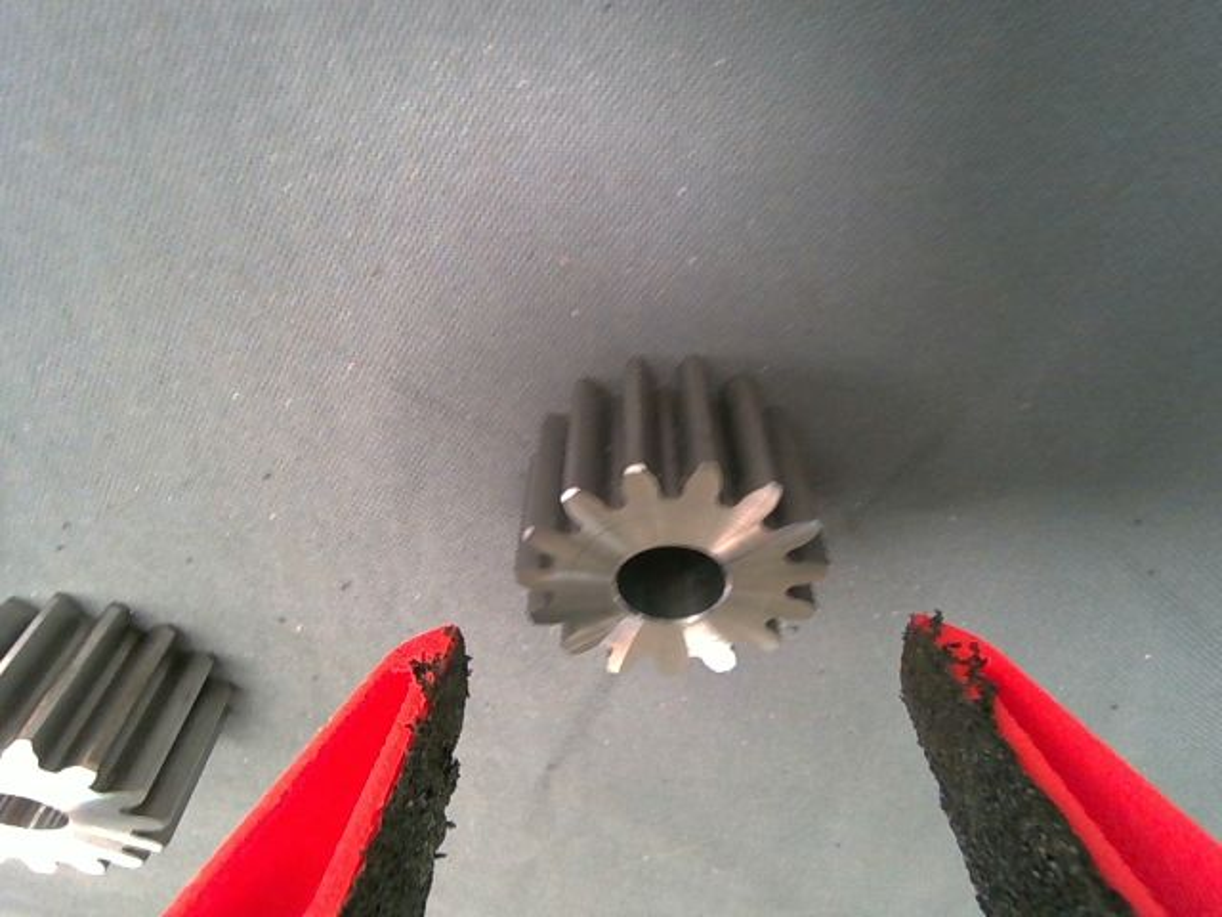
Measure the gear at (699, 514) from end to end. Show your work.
Physical size ≈ 3.6 cm
Opposite edges: (526, 514), (812, 514)
Apparent size = 812 − 526 = 286 px
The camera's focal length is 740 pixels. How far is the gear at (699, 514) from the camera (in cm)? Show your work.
Distance from the camera = focal length × physical size / apparent size = 740 × 3.6 / 286 = 9.3 cm
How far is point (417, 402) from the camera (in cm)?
10.9
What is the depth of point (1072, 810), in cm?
6.3
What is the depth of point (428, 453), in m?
0.12
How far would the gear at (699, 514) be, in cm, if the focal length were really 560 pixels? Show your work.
Distance from the camera = focal length × physical size / apparent size = 560 × 3.6 / 286 = 7.0 cm
